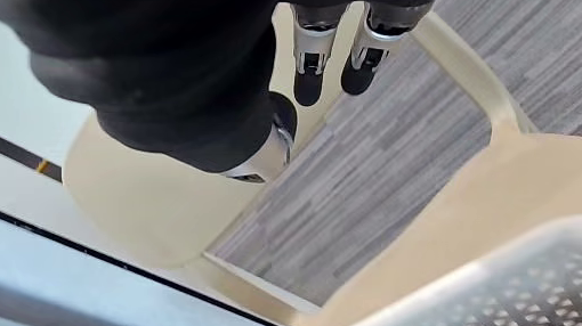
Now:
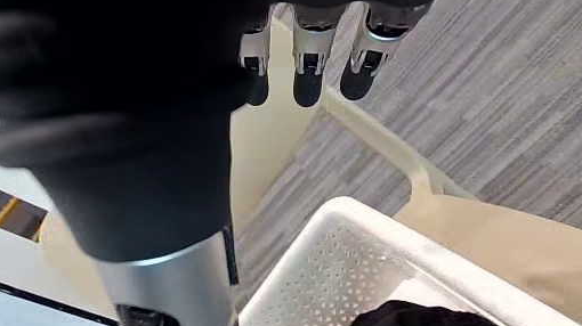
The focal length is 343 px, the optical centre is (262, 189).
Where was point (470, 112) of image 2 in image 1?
[534, 69]
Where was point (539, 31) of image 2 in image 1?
out of view
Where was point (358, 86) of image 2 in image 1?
on the gripper
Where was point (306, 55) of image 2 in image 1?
on the gripper
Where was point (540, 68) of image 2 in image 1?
out of view
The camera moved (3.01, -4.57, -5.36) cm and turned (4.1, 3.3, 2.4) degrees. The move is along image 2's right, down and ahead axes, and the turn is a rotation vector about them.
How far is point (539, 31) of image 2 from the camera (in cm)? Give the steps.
Same point in image 1: out of view, so can't triangulate
Estimated depth: about 89.9 cm
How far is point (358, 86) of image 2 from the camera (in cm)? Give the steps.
Same point in image 1: it moves with the camera, so can't triangulate
Estimated depth: about 16.0 cm
